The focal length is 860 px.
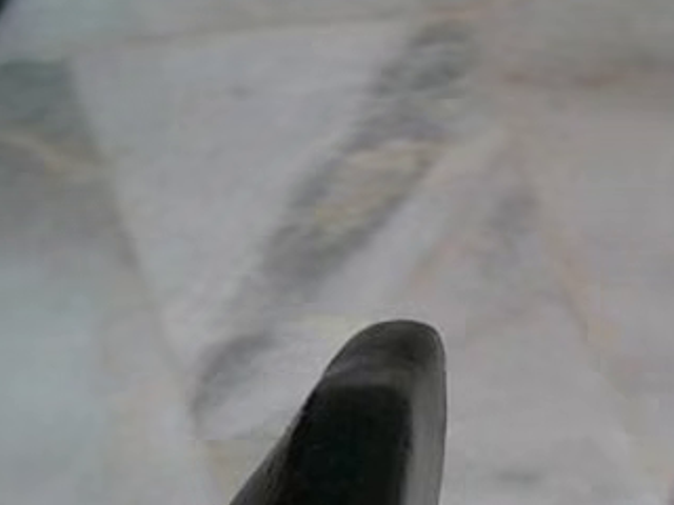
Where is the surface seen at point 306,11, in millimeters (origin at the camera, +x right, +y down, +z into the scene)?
(-25, -216, 804)

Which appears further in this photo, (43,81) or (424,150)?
(43,81)

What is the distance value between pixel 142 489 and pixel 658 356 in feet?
1.396

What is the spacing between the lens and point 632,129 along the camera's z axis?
731 millimetres

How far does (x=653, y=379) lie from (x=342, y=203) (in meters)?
0.294

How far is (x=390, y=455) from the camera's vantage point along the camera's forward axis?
0.065 m

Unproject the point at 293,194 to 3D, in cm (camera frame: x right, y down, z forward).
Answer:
(-3.4, -4.7, 73.5)

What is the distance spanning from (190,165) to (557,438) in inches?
15.14

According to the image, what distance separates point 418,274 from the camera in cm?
69.9

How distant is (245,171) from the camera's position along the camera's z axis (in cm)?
75.0

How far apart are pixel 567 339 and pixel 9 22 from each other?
1.994 ft

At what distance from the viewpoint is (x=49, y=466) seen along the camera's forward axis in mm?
710

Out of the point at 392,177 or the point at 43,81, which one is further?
the point at 43,81

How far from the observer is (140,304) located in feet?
2.402

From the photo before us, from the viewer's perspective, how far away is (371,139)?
0.739 metres

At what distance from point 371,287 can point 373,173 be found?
9.8 cm

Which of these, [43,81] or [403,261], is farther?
[43,81]

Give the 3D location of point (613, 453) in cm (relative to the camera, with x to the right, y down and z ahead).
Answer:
(21.7, 15.8, 64.3)

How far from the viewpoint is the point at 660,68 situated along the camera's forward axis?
758mm

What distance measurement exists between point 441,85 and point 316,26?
0.420 ft

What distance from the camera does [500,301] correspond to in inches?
26.97
